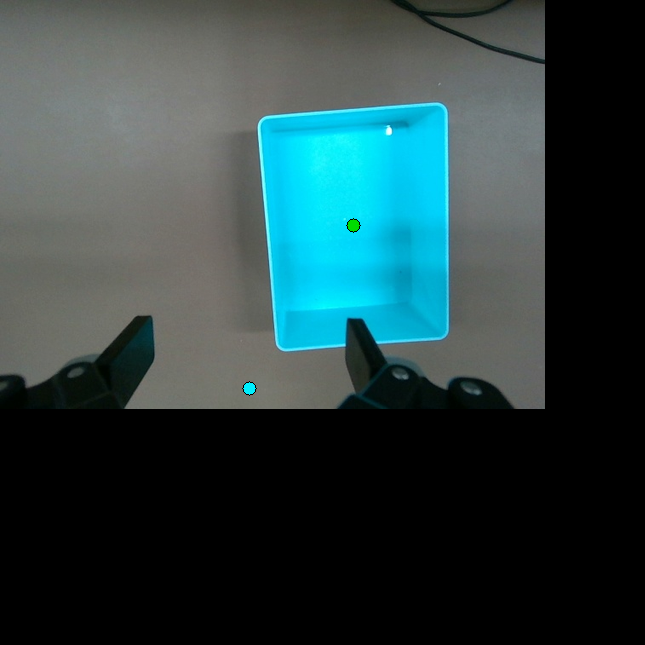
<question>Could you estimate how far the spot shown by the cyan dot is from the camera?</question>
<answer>Approximately 56.6 centimeters.</answer>
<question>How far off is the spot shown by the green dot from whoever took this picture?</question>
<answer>Approximately 52.7 centimeters.</answer>
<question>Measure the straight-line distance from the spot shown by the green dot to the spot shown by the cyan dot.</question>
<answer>Approximately 33.3 centimeters.</answer>
